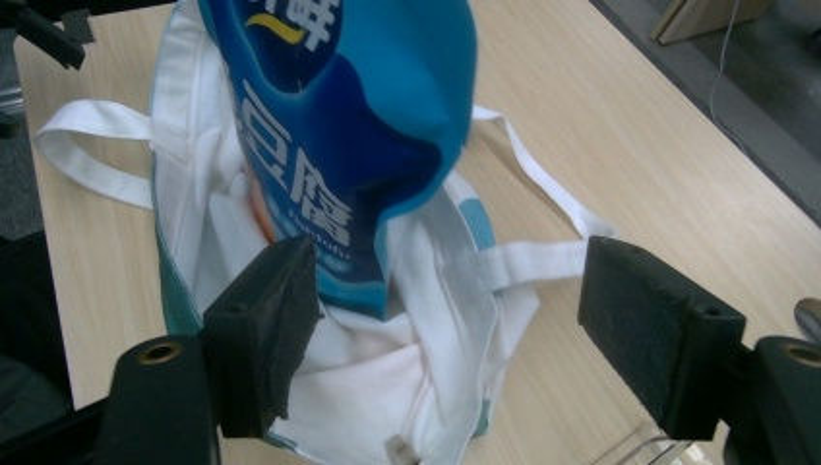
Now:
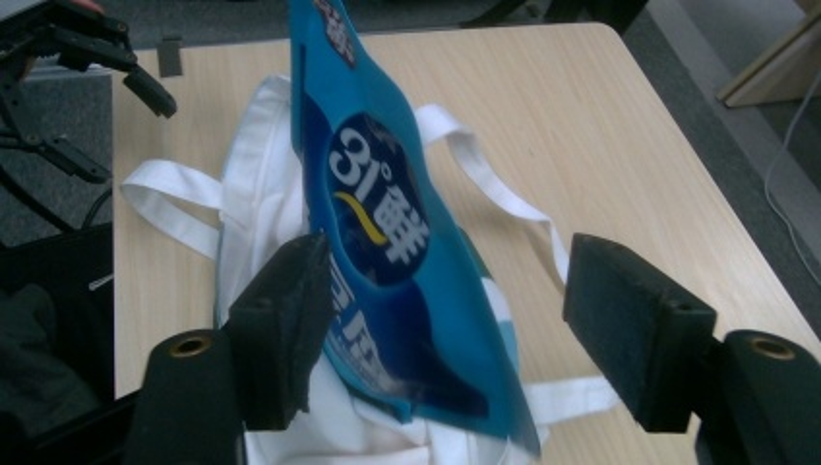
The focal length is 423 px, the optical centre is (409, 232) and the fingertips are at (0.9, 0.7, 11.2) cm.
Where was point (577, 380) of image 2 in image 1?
[558, 244]
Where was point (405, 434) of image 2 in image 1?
[389, 333]
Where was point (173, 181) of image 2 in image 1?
[92, 119]
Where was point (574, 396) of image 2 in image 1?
[556, 259]
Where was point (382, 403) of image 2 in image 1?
[359, 306]
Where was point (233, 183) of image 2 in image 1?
[162, 119]
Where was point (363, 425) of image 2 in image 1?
[344, 333]
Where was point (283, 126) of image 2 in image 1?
[209, 58]
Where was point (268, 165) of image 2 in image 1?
[198, 100]
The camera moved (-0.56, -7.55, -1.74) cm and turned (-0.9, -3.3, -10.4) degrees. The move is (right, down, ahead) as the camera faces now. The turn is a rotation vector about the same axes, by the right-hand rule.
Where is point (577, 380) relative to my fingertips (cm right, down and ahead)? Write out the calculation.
Match in image 1: (558, 244)
Lens distortion: small
With the camera's turn undone = (558, 244) rotated by (0.9, 3.3, 10.4) degrees = (582, 267)
Disparity in y = 267 - 380 = -113 px
Pixels from centre = 267 - 232 = 35 px
Depth = (focal length · move down - pixels from centre · move ahead) / disparity = (423 · (-7.55) - 35 · (-1.74)) / (-113) = (-3193.65 - (-60.9)) / (-113) = -3132.75 / (-113) = 27.7 cm
Right of the camera = (x - centre x) · depth / focal length = (577 - 409) · 27.7 / 423 = 11.0 cm
Down from the camera = (y - centre y) · depth / focal length = (380 - 232) · 27.7 / 423 = 9.7 cm
Offset = (right, down, depth) - fingertips = (11.0, 9.7, 27.7) - (0.9, 0.7, 11.2) = (10.1, 9.0, 16.5) cm
Is that point where the fingertips would close? no
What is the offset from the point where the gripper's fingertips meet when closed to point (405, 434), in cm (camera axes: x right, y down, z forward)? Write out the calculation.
Match in image 1: (389, 333)
Lens distortion: small
With the camera's turn undone = (389, 333) rotated by (0.9, 3.3, 10.4) degrees = (396, 323)
Disparity in y = 323 - 434 = -111 px
Pixels from centre = 323 - 232 = 91 px
Depth = (focal length · move down - pixels from centre · move ahead) / disparity = (423 · (-7.55) - 91 · (-1.74)) / (-111) = (-3193.65 - (-158.34)) / (-111) = -3035.31 / (-111) = 27.3 cm
Right of the camera ≈ -0.3 cm
Down from the camera ≈ 13.2 cm
Offset = (right, down, depth) - fingertips = (-0.3, 13.2, 27.3) - (0.9, 0.7, 11.2) = (-1.2, 12.5, 16.1) cm
Is that point where the fingertips would close? no
